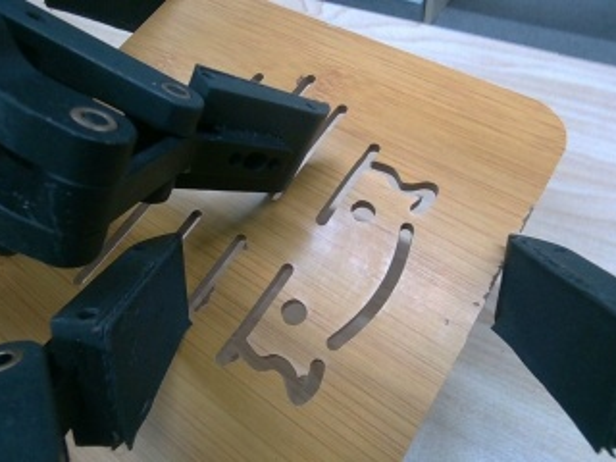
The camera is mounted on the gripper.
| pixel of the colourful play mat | Colourful play mat not found |
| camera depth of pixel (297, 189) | 0.10 m |
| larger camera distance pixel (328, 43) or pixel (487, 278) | Pixel (328, 43) |
